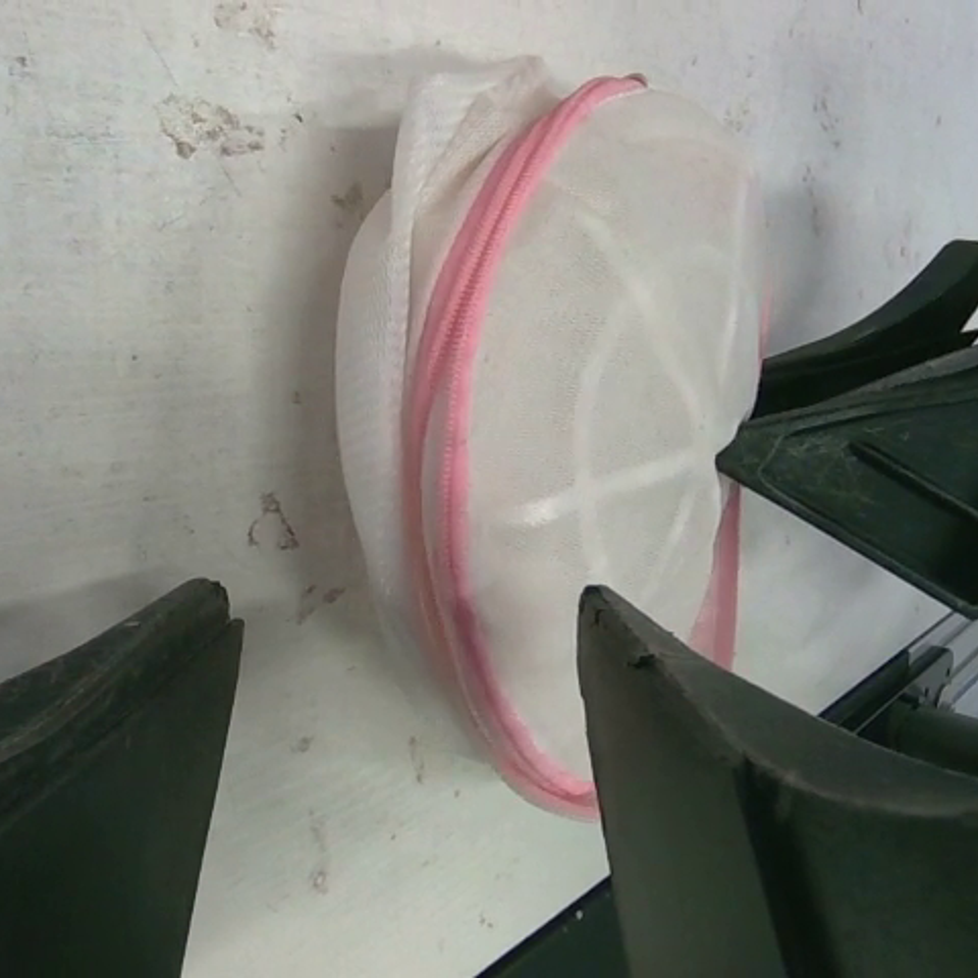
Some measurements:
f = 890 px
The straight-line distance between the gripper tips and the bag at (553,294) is 67 millimetres.
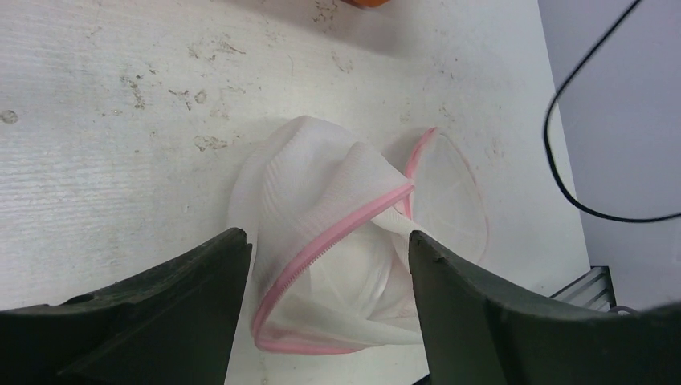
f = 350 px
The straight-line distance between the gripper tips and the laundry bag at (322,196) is 17 millimetres.
